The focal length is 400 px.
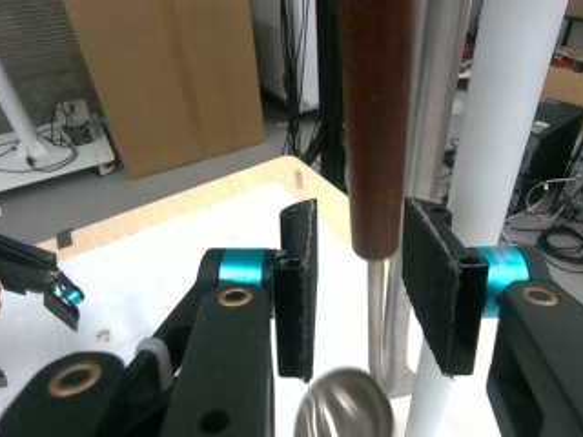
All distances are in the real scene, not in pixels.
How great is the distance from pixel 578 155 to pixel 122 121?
191.9 cm

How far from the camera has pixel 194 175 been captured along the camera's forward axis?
6.575ft

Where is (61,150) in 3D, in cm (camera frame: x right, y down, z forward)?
(-117.1, -34.9, 210.3)

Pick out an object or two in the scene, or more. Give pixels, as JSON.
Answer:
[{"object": "bare metal shaft", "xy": [427, 110]}]

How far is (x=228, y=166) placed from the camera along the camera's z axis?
2048mm

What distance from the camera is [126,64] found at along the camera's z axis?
5.697 ft

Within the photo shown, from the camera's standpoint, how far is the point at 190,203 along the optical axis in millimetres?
730

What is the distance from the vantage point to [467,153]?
11.6 centimetres

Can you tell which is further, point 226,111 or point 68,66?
point 68,66

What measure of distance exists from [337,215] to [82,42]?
1.488 m

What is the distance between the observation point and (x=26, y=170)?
198.2 cm

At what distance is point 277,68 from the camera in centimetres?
234.6

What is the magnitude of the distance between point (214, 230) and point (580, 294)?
4.233 ft

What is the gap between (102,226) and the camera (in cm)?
69.9

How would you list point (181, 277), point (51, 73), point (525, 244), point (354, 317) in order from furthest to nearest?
1. point (51, 73)
2. point (525, 244)
3. point (181, 277)
4. point (354, 317)

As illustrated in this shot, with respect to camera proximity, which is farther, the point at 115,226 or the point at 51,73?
the point at 51,73

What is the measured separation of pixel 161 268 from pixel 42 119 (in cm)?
224.2

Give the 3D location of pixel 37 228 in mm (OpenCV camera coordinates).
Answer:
(-1068, 42, 1745)
